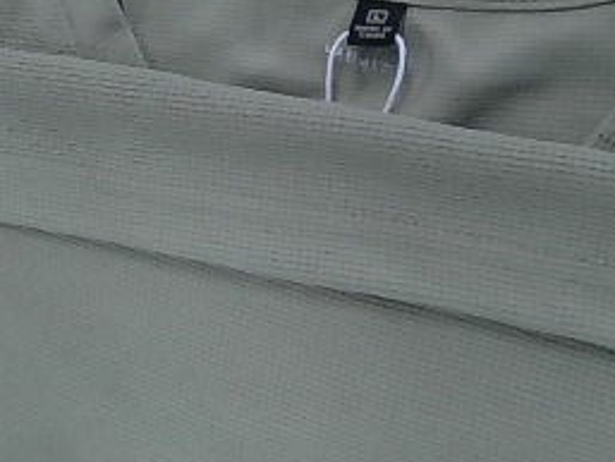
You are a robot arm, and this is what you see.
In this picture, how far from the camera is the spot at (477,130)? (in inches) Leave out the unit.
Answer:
12.2
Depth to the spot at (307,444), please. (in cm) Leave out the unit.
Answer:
33.7
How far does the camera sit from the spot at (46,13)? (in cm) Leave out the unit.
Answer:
34.1
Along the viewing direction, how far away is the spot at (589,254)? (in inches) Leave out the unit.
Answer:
11.9
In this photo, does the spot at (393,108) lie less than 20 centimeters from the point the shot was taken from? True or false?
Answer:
false
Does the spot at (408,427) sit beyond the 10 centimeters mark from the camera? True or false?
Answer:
true
